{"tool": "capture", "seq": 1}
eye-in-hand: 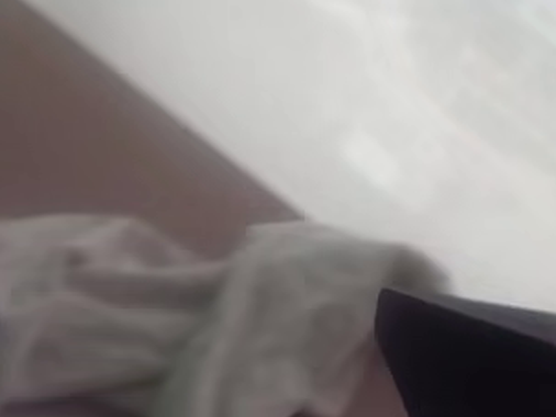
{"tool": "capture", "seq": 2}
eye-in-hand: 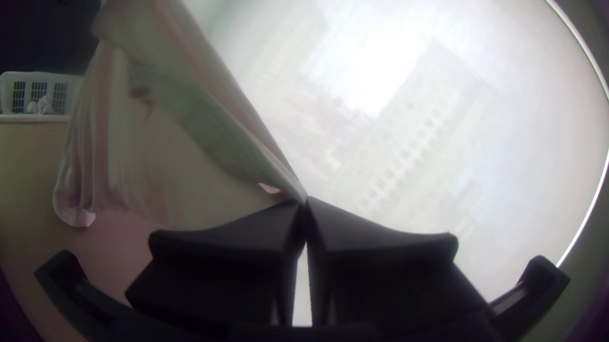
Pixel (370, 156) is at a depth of 55.3 cm.
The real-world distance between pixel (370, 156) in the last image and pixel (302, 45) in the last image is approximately 34.9 cm.
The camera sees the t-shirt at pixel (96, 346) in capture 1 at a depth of 32.6 cm.
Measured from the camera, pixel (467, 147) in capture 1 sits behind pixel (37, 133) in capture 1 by 16.3 cm.
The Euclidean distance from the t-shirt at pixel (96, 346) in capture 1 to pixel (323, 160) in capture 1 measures 38.2 cm.
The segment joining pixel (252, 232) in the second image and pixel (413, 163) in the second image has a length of 56.0 cm.
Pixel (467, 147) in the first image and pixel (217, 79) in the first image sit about 28.5 cm from each other.
